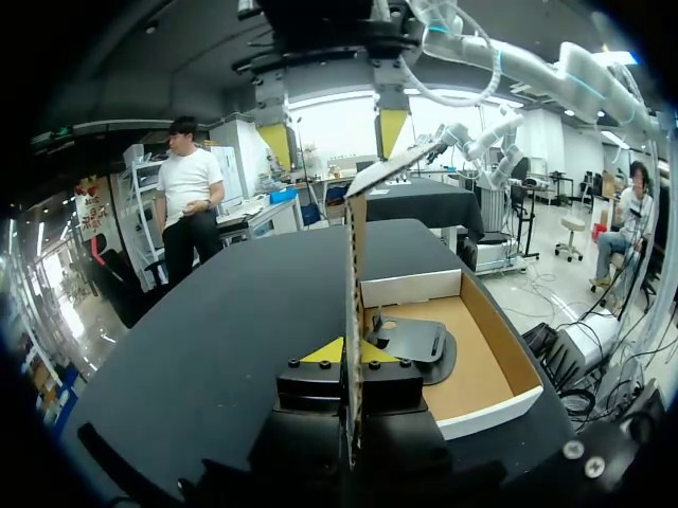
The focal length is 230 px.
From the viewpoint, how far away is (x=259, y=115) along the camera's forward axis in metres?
0.123

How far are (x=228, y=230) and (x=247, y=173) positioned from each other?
3460 mm

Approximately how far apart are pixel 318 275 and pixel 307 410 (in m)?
0.363

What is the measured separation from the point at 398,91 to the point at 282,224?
143.97 inches

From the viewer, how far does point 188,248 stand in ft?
3.782

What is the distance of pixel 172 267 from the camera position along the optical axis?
1.101 meters

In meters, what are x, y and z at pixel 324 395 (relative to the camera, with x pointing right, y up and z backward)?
(-0.009, -0.048, -0.070)

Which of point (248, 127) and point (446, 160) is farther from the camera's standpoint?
point (248, 127)

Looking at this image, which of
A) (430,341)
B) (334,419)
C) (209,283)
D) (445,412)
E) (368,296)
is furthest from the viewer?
(209,283)

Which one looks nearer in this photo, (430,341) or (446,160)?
(430,341)

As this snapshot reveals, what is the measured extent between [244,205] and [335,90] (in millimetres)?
3131

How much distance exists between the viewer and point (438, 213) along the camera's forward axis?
1109mm

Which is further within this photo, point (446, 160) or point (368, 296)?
point (446, 160)

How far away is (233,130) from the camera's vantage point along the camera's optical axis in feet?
11.581

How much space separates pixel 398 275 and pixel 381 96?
0.300 metres

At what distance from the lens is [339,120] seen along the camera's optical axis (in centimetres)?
385.9

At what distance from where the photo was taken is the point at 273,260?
1.759ft

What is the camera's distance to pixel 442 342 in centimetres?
20.9

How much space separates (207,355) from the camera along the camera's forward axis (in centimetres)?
24.7

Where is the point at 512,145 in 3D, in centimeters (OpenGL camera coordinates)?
(115.4, 82.8, -110.6)

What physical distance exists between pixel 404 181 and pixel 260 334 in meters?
1.729

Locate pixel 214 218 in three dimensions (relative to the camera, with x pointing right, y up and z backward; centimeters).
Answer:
(-81.5, 26.3, -115.4)

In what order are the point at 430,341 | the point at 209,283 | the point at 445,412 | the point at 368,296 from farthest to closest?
the point at 209,283, the point at 368,296, the point at 430,341, the point at 445,412
